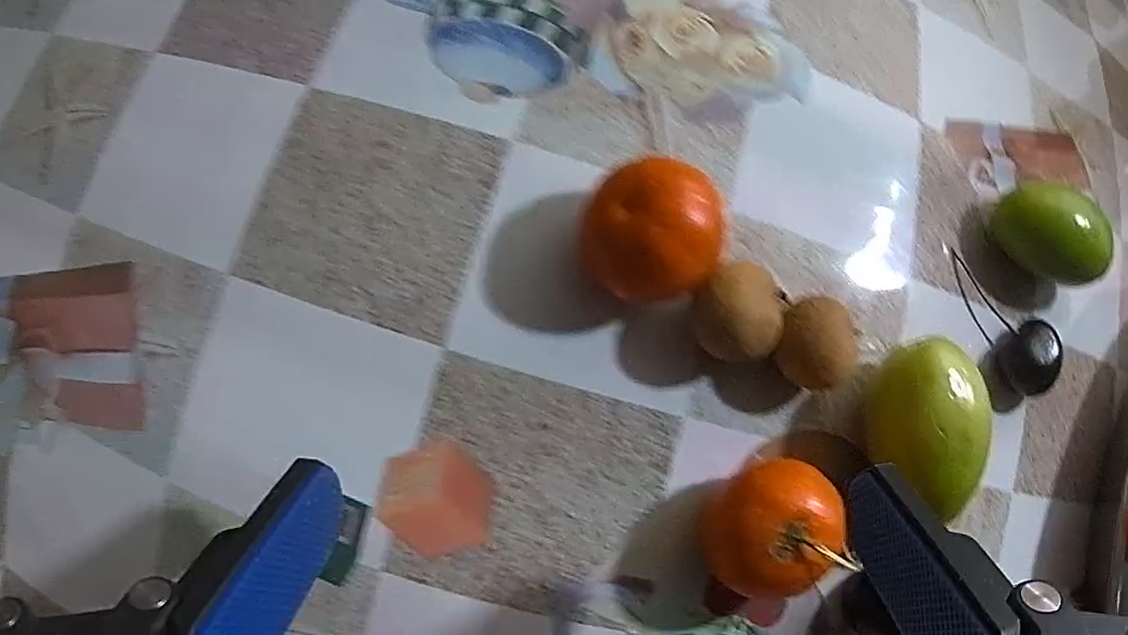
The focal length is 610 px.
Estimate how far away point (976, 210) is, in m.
0.191
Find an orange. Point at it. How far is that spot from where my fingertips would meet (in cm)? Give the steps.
Where the fingertips would meet: at (587, 445), depth: about 13.1 cm
Orange: at (653, 229), depth: about 13.9 cm
Ahead = object depth - fingertip depth = 13.9 - 13.1 = 0.8 cm
Right of the fingertips: about 1.5 cm
Down from the fingertips: about -4.8 cm
Straight-line distance = sqrt(ahead^2 + right^2 + down^2) = sqrt(0.8^2 + 1.5^2 + (-4.8)^2) = 5.1 cm
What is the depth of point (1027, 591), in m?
0.062
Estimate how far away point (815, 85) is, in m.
0.189
